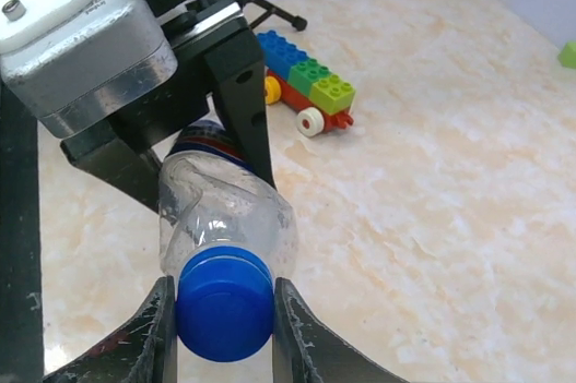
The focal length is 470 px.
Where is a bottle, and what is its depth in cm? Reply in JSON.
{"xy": [228, 235], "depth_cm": 16.8}
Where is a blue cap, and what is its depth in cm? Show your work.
Pixel: (225, 278)
Endpoints: (224, 247), (224, 361)
Size in the image = 361 − 247 = 114 px
Real size ≈ 3.4 cm
Distance from the camera = focal length × real size ÷ size in the image = 470 × 3.4 ÷ 114 = 14.0 cm
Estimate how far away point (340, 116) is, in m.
0.47
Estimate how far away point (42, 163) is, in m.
0.43
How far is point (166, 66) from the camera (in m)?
0.13
